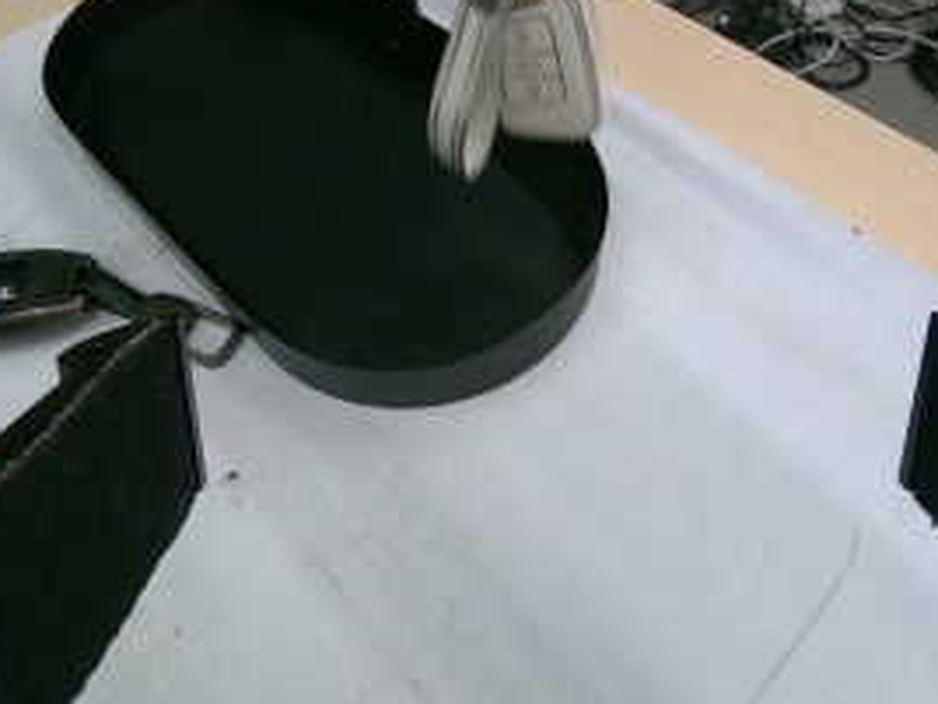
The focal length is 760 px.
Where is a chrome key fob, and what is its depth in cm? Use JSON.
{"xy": [547, 33], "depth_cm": 22.4}
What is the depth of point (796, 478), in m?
0.256
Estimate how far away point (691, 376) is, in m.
0.278
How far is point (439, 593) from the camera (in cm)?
24.2
